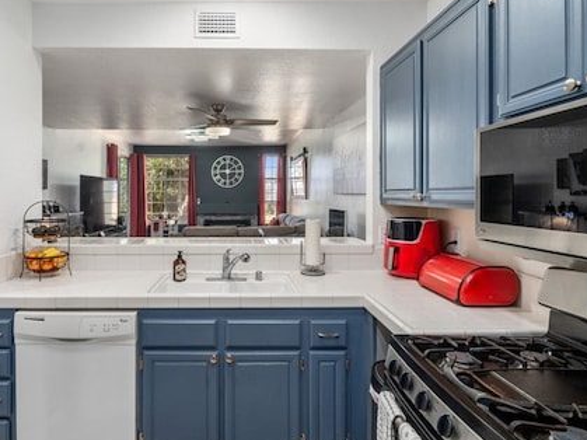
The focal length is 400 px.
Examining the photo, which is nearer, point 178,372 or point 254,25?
point 178,372

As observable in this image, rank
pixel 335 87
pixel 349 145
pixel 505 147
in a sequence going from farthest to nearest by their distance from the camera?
1. pixel 349 145
2. pixel 335 87
3. pixel 505 147

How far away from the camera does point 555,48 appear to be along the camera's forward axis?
4.28 ft

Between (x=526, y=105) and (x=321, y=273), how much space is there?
133cm

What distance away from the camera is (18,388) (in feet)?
5.54

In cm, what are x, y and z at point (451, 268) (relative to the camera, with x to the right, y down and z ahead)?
(70, 22, 194)

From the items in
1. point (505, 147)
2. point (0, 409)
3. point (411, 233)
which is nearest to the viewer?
point (505, 147)

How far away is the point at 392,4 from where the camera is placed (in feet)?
8.31

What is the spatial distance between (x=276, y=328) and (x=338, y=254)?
80cm

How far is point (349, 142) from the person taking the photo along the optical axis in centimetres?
479

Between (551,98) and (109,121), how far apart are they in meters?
4.98

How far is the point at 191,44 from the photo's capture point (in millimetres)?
2342

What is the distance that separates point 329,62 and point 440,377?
7.28ft

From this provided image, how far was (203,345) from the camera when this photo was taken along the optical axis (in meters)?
1.83

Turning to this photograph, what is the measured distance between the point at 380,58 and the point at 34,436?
2.75m

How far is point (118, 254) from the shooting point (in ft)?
7.64

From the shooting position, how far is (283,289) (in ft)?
7.19

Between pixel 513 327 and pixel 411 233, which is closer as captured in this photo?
pixel 513 327

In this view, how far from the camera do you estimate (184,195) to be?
8890mm

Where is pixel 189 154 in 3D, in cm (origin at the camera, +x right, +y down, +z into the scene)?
(-239, -148, 884)

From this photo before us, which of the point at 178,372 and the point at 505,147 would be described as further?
the point at 178,372

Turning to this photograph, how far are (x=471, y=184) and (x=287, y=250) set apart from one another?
112cm

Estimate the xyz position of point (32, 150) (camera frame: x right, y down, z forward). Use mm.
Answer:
(-1581, -420, 2216)
